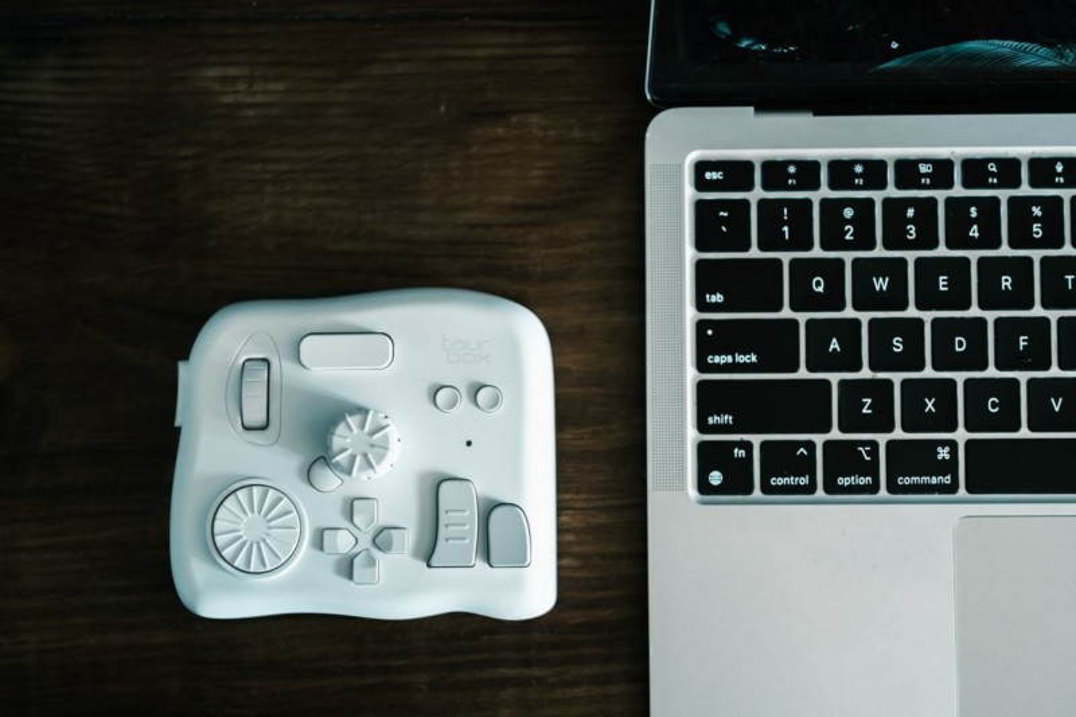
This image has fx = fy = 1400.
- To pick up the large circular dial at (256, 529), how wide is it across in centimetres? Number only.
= 2.6
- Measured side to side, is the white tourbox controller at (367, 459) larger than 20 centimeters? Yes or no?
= No.
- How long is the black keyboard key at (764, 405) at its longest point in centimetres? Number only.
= 4.1
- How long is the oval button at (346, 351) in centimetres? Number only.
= 2.8
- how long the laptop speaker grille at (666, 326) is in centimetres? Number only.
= 10.1
